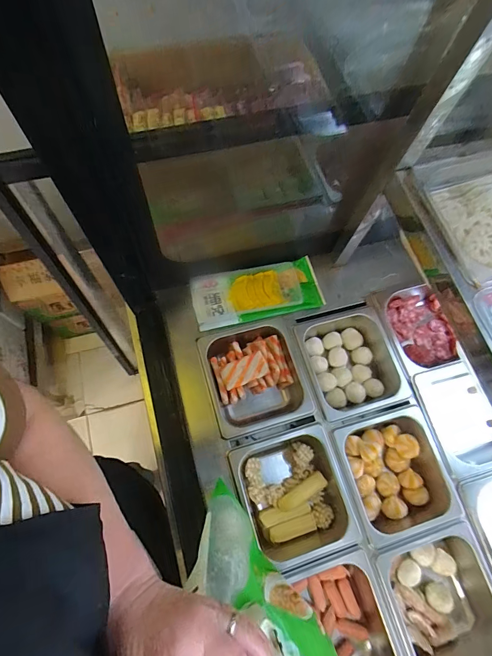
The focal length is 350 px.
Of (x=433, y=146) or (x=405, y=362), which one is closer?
(x=433, y=146)

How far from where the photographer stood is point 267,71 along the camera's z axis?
3.054 feet

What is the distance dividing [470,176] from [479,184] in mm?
24

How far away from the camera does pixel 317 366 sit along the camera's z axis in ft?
2.073

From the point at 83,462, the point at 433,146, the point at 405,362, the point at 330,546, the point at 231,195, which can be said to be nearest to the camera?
the point at 83,462

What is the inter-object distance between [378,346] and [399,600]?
401 millimetres

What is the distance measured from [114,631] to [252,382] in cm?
38.3

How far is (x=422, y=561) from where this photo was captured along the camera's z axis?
535 mm

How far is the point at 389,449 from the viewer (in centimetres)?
59.6

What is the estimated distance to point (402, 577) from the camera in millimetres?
535

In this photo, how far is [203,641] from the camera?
0.243 m

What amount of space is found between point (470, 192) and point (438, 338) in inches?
11.32

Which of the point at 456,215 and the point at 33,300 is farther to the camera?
the point at 33,300

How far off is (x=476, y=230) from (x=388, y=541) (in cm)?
45.3

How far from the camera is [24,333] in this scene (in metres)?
1.208

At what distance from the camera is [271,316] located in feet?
2.017

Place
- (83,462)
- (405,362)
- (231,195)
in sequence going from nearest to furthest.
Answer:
(83,462), (405,362), (231,195)

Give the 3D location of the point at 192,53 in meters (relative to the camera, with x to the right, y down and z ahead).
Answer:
(-0.121, -0.620, 0.793)

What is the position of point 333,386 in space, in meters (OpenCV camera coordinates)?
(0.154, 0.103, 0.613)

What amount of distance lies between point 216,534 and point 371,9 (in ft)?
3.225

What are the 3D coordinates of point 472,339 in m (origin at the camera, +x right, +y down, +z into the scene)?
(0.425, 0.021, 0.656)

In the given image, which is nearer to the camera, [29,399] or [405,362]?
[29,399]

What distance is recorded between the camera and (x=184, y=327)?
596mm
